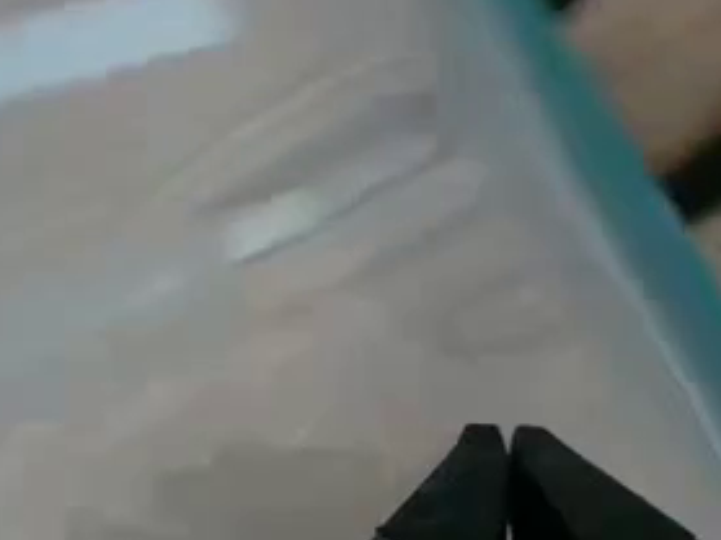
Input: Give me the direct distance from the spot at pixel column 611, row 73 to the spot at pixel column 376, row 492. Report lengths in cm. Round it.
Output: 11cm
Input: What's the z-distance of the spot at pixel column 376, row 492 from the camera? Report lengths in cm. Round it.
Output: 16cm
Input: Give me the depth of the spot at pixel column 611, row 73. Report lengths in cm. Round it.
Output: 19cm
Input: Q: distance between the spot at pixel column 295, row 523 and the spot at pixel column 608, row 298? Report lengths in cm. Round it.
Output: 8cm
